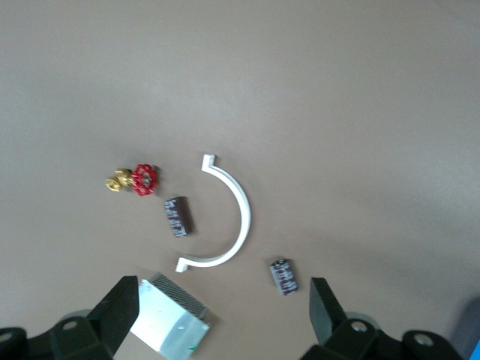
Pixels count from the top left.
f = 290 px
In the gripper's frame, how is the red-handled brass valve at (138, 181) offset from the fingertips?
left 15.0 cm, up 4.1 cm, forward 28.5 cm
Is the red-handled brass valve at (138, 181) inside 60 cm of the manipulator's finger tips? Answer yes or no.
yes
